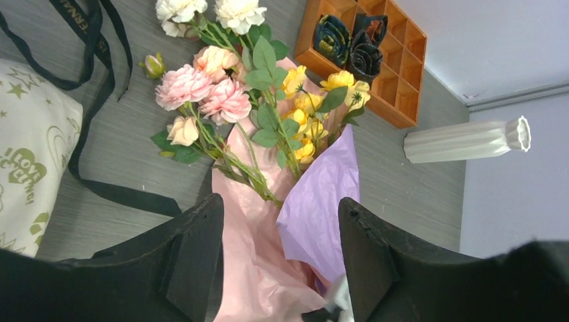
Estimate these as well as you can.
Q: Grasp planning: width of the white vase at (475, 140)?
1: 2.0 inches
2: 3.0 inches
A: 2
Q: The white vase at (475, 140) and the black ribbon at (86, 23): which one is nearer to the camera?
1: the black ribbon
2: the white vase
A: 1
